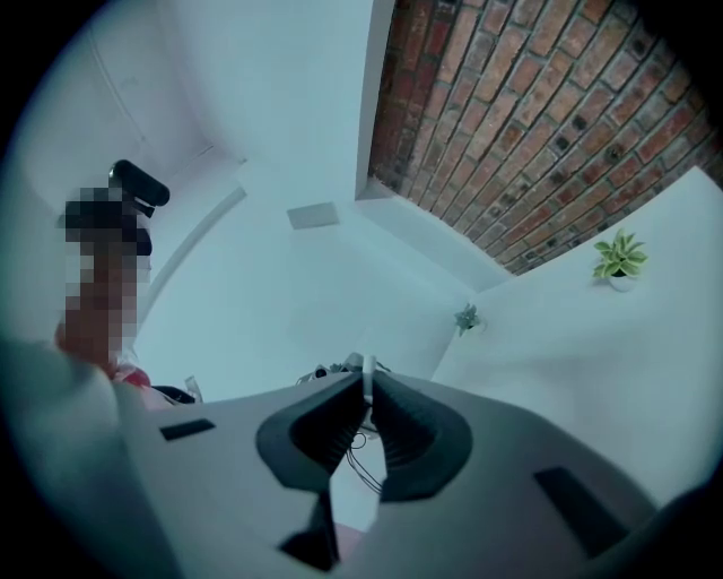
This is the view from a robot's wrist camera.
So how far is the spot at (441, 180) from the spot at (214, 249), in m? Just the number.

1.148

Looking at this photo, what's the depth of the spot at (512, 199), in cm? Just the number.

42.4

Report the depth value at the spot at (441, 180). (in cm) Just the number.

54.4

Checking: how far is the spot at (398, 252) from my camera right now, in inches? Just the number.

29.0

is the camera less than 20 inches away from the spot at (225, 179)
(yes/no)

No.

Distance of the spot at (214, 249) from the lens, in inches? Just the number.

28.9

